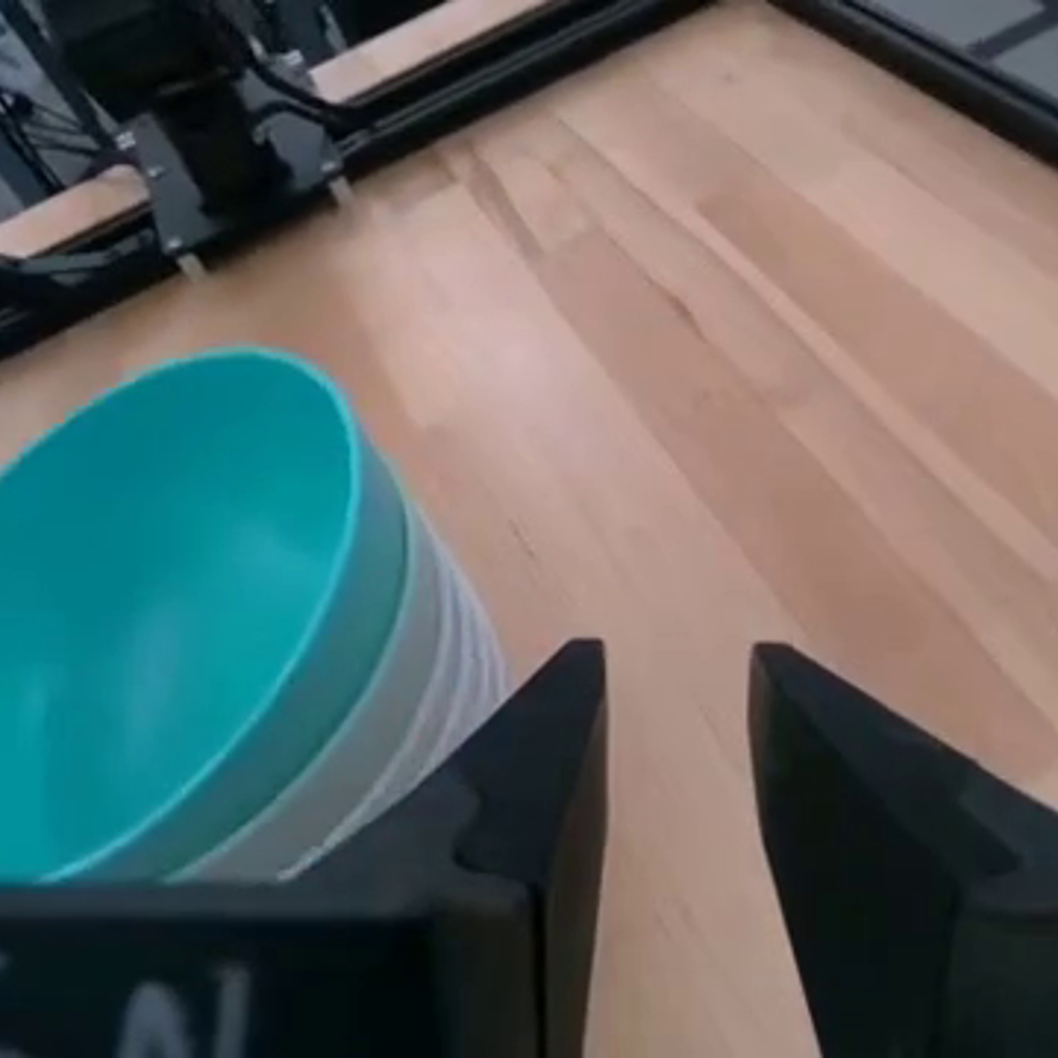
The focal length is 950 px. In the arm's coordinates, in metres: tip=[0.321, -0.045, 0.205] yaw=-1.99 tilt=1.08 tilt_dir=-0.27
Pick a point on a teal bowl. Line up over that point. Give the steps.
Teal bowl: at (124, 656)
Going straight down, the gripper lands at: (848, 1052)
Error right in the image ≈ -0.184 m
Error up in the image ≈ 0.093 m
Image right, in the arm's axes = (cos(yaw), sin(yaw)) = (cos(-1.99), sin(-1.99)) = (-0.407, -0.913)
Image up, in the arm's axes = (-sin(yaw), cos(yaw)) = (0.913, -0.407)
Move = error right × image right + error up × image up = -0.184 × (-0.407, -0.913) + 0.093 × (0.913, -0.407) = (0.160, 0.130) m
New position = tip + move = (0.321, -0.045) + (0.160, 0.130) = (0.481, 0.085) m
Length of the move = √(0.160² + 0.130²) = 0.206 m
Lined up to begin with (within 0.02 m)? 0.206 ≥ 0.02, so no
